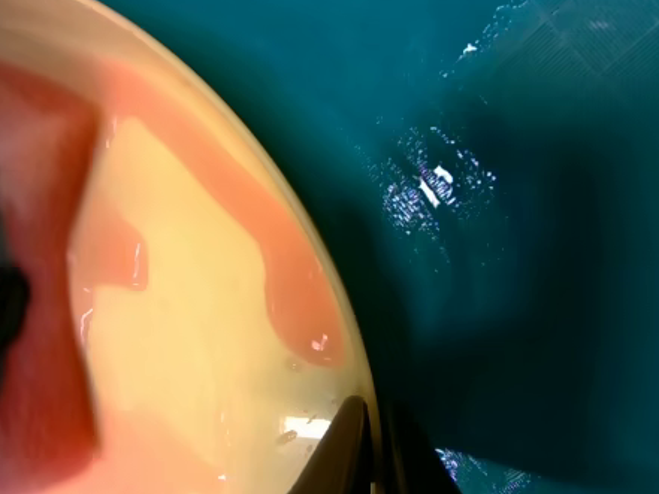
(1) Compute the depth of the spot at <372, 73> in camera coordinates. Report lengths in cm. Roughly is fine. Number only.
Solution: 9
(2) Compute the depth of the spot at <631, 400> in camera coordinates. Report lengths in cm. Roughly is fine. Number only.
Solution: 8
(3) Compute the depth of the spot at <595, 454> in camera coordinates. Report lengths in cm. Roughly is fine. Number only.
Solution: 8
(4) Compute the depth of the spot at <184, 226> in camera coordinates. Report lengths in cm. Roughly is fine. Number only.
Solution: 10
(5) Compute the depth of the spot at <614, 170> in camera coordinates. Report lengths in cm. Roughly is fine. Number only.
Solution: 8
